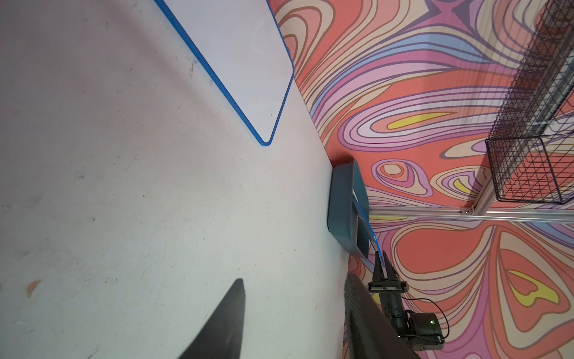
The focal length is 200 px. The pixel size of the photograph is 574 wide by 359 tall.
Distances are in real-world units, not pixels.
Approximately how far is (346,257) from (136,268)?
72.6cm

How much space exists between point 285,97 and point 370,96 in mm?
229

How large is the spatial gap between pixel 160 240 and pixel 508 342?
90.4cm

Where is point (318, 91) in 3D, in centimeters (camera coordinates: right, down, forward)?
(7.6, -19.8, 49.9)

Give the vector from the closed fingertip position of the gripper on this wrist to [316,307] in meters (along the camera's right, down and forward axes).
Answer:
(0.069, 0.246, 0.391)

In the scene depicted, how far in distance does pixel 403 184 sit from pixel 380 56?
0.47 metres

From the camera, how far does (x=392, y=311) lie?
0.54 m

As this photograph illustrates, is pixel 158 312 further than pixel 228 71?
No

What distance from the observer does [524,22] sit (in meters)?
0.33

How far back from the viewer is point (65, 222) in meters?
0.13

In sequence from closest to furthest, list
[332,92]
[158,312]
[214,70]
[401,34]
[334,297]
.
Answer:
[158,312], [214,70], [401,34], [332,92], [334,297]

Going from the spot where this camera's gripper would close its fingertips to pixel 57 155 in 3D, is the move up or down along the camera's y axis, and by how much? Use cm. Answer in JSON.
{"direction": "up", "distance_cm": 6.3}

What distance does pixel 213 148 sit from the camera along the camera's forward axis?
0.23m

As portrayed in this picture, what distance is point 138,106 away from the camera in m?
0.17

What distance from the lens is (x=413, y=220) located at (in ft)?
2.71

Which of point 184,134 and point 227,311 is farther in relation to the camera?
point 184,134

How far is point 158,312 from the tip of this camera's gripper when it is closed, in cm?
14.7

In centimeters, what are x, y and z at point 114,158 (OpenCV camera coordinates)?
(-13.0, -1.3, 15.0)

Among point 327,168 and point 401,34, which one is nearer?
point 401,34

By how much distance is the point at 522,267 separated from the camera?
62.2cm

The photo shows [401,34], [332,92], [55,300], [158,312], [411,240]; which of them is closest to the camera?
[55,300]

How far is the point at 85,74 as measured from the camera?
138mm

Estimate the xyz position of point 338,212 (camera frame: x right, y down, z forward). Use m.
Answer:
(0.142, 0.094, 0.571)

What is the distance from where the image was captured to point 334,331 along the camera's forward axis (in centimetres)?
60.2

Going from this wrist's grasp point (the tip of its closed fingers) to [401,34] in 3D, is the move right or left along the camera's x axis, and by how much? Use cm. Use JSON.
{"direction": "right", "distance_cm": 21.1}

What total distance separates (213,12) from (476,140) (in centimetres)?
65.0
